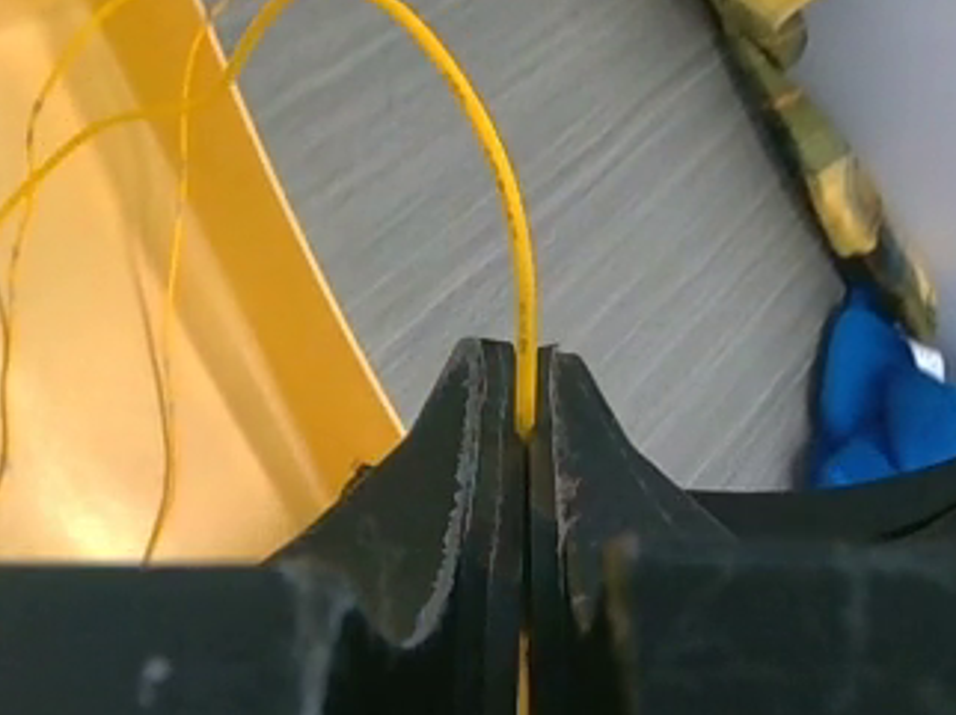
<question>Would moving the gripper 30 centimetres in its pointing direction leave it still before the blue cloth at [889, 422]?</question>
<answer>Nope</answer>
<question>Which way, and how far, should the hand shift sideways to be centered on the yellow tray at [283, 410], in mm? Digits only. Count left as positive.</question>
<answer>80</answer>
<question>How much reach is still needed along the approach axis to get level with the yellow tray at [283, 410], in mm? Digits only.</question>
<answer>112</answer>
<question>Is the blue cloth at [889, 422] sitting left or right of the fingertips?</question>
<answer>right</answer>
